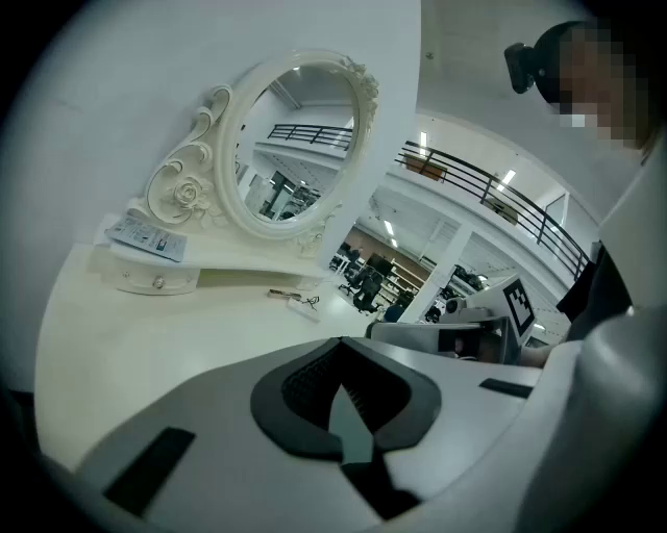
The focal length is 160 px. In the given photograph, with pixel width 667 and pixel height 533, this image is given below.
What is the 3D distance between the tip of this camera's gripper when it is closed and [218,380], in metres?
0.084

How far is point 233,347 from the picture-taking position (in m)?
0.244

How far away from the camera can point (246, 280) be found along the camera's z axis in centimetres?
47.2

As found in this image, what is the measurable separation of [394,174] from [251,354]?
3.297m

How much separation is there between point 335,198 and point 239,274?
19.53 inches

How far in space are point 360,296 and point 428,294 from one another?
148.2 cm

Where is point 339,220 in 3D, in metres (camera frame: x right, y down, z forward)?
(0.021, -0.232, 0.816)

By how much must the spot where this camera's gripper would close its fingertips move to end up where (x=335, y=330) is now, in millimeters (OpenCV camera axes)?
(-8, 176, 402)

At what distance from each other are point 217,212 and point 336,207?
1.628ft

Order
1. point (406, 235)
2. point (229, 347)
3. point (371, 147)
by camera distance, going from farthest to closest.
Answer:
1. point (406, 235)
2. point (371, 147)
3. point (229, 347)

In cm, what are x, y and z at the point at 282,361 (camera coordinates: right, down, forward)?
(-2.8, 5.2, 7.3)

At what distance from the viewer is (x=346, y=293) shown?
12.519 feet

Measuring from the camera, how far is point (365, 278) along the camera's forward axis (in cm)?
352.3

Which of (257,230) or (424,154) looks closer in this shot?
(257,230)

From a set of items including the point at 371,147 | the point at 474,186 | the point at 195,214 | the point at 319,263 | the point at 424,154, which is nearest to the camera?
the point at 195,214

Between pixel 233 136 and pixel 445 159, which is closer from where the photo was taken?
pixel 233 136

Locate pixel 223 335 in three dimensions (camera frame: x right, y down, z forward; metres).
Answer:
(-0.214, 0.139, 0.250)

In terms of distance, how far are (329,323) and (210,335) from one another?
385 mm

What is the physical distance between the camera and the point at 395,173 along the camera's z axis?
2.624 metres

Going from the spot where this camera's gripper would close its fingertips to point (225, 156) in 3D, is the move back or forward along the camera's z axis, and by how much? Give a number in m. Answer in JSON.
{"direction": "forward", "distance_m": 0.158}

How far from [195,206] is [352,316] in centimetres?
70.2

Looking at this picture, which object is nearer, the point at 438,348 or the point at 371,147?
the point at 438,348

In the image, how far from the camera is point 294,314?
465 mm

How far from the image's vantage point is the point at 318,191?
3.996m

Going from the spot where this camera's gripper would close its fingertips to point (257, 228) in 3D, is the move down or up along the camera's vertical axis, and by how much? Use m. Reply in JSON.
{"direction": "up", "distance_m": 0.162}

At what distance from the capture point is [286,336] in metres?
0.357

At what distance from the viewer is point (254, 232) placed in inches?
17.68
